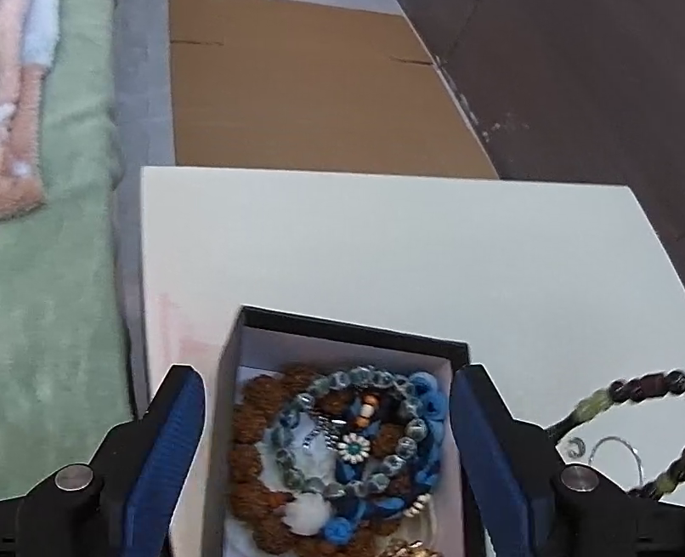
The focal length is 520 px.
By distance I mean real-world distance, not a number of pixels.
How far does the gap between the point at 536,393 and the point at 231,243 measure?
0.671 ft

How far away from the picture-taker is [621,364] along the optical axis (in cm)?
34.1

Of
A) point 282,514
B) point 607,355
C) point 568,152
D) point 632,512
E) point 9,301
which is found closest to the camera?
point 632,512

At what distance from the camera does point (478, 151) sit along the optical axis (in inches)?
45.39

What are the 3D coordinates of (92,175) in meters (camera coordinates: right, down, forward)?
(-0.152, -0.061, 0.289)

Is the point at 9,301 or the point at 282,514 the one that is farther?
the point at 9,301

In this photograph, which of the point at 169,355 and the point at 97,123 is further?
the point at 97,123

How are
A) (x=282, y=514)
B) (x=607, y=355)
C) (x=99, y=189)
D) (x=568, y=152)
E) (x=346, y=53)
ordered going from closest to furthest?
(x=282, y=514)
(x=99, y=189)
(x=607, y=355)
(x=568, y=152)
(x=346, y=53)

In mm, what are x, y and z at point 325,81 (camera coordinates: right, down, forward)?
(-37, -440, 1115)

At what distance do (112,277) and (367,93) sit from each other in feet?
3.242

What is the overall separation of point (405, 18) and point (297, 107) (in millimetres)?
610

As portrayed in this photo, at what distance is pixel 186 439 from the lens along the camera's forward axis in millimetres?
98

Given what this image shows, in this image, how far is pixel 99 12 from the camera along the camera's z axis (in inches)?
14.93

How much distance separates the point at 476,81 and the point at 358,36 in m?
0.333

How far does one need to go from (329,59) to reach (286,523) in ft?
3.756

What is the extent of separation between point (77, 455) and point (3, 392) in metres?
0.046

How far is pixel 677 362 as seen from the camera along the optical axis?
1.182 feet

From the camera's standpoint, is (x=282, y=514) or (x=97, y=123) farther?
(x=97, y=123)

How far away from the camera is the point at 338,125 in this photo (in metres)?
1.048

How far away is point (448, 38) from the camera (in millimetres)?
1245

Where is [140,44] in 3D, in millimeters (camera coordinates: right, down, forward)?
(-439, -504, 997)

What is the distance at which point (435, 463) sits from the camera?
0.727ft

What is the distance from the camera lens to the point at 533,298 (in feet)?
1.128
